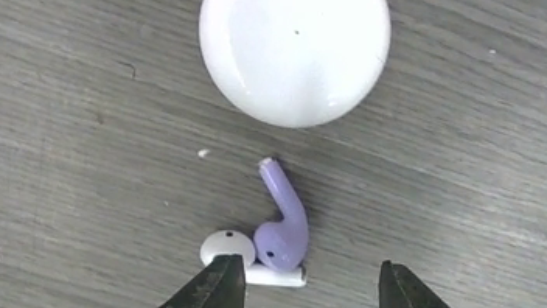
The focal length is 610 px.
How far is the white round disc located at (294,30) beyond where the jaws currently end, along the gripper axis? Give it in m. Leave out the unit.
0.047
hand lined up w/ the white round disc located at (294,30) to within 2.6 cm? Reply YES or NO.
NO
